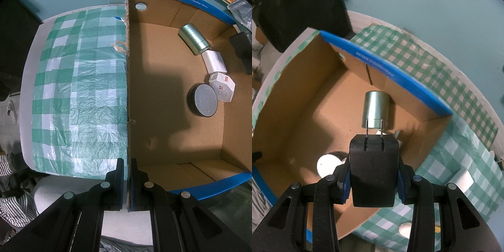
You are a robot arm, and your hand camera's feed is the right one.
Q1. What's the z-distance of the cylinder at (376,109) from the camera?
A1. Looks like 7.5 inches.

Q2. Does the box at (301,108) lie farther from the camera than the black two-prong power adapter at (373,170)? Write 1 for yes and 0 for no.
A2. 1

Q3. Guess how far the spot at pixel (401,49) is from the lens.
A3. I'd say 23.3 inches.

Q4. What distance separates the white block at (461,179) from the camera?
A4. Maybe 7.5 inches.

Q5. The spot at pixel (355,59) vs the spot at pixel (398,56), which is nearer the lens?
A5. The closer one is the spot at pixel (355,59).

